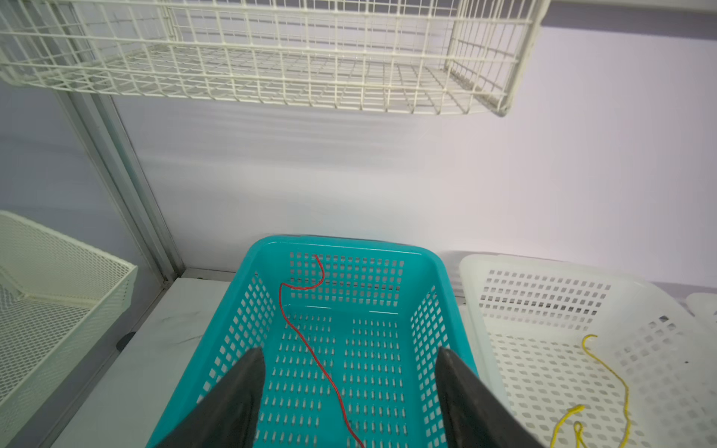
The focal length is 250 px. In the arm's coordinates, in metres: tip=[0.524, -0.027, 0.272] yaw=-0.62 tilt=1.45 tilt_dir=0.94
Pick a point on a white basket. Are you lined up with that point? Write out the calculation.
White basket: pixel (65, 285)
Where the gripper would land if it went straight down: below the image
Offset right in the image ≈ -0.238 m
Offset up in the image ≈ 0.104 m
Image right, in the arm's axes = (cos(yaw), sin(yaw)) = (cos(-0.62), sin(-0.62)) = (0.814, -0.581)
Image up, in the arm's axes = (-sin(yaw), cos(yaw)) = (0.581, 0.814)
Move = offset right × image right + offset up × image up = -0.238 × (0.814, -0.581) + 0.104 × (0.581, 0.814) = (-0.133, 0.223) m
New position = tip + move = (0.524, -0.027) + (-0.133, 0.223) = (0.391, 0.196) m
Length of the move = √((-0.133)² + 0.223²) = 0.260 m
Lined up (within 0.02 m)? 0.260 ≥ 0.02, so no
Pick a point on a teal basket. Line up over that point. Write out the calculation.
Teal basket: pixel (376, 319)
Where the gripper would land if it went straight down: below the image
Offset right in the image ≈ 0.057 m
Offset up in the image ≈ 0.192 m
Image right, in the arm's axes = (cos(yaw), sin(yaw)) = (cos(-0.62), sin(-0.62)) = (0.814, -0.581)
Image up, in the arm's axes = (-sin(yaw), cos(yaw)) = (0.581, 0.814)
Move = offset right × image right + offset up × image up = 0.057 × (0.814, -0.581) + 0.192 × (0.581, 0.814) = (0.158, 0.123) m
New position = tip + move = (0.524, -0.027) + (0.158, 0.123) = (0.682, 0.096) m
Length of the move = √(0.158² + 0.123²) = 0.200 m
Lined up before moving (within 0.02 m)? 0.200 ≥ 0.02, so no
